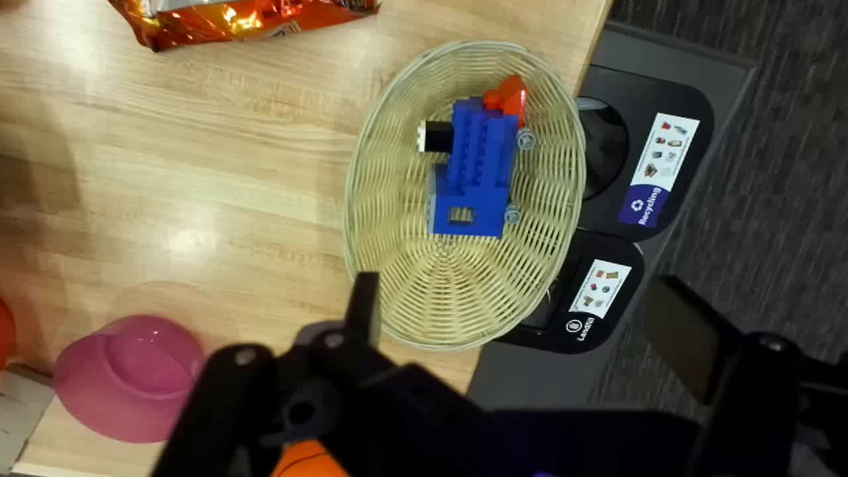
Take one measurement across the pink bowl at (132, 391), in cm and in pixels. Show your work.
Actual span: about 11.3 cm
Opposite edges: (95, 432), (151, 315)
Span in the image = sqrt((151 - 95)^2 + (432 - 315)^2) = 130 px
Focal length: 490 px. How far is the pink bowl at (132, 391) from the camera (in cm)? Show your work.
Distance = focal length * actual span / span in the image = 490 * 11.3 / 130 = 42.6 cm
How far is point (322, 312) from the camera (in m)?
0.44
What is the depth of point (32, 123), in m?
0.36
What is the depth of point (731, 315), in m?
1.69
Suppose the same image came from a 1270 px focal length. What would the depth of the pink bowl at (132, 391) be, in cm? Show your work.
Distance = focal length * actual span / span in the image = 1270 * 11.3 / 130 = 110.4 cm
